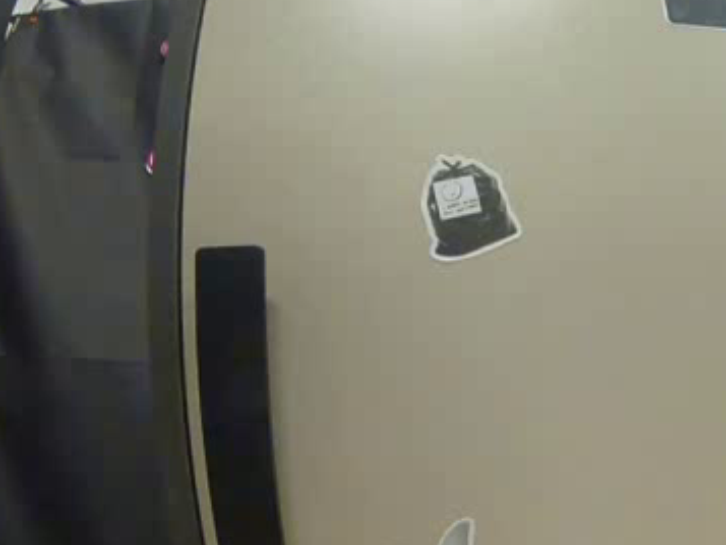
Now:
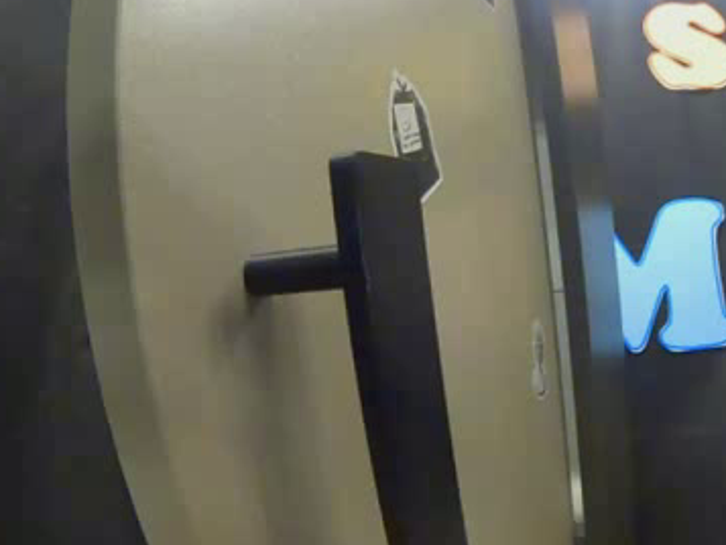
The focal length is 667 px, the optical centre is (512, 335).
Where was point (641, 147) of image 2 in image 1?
hidden
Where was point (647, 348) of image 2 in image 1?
hidden
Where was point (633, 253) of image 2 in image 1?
hidden
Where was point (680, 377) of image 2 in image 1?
hidden
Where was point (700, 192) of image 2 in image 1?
hidden
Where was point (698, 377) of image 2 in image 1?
hidden
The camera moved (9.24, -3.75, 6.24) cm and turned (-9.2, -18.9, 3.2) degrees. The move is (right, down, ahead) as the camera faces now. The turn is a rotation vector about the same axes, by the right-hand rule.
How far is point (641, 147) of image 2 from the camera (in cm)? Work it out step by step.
Same point in image 1: hidden, so can't triangulate
Depth by eye ≈ 118.2 cm
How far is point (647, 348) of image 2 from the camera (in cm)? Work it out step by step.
Same point in image 1: hidden, so can't triangulate
Depth by eye ≈ 116.3 cm
